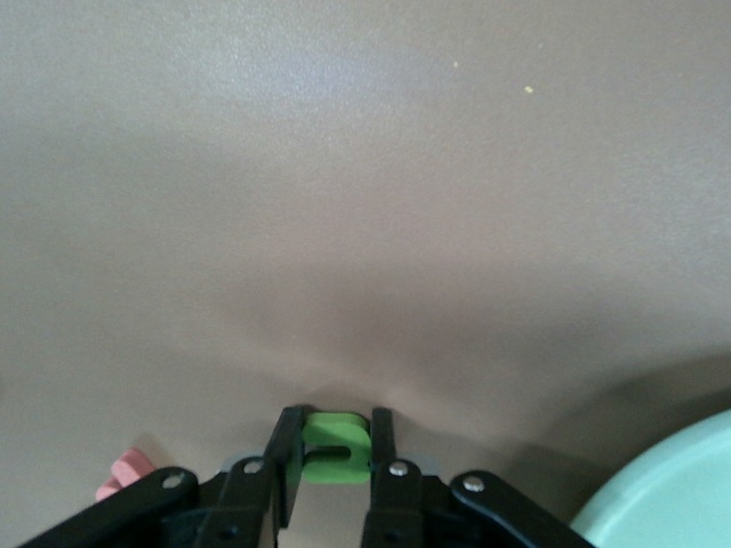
[request] Tell which is farther away: the point at [621, 214] or the point at [457, 508].
[reply] The point at [621, 214].
[request] Quick one: depth of the point at [359, 50]? [inches]
[reply] Around 5.4 in.
[request] The point at [589, 251] from the point at [655, 397], distance? [inches]
[reply] Around 2.2 in.
[request] How far is the point at [589, 251] from me, looking through this camera? [inches]
[reply] Around 5.6 in.
[request] What distance is there between the point at [457, 508] and the point at [621, 214]? [inches]
[reply] Around 4.0 in.
[request] Can you tell how far the point at [655, 397] is from the camera? [inches]
[reply] Around 5.8 in.
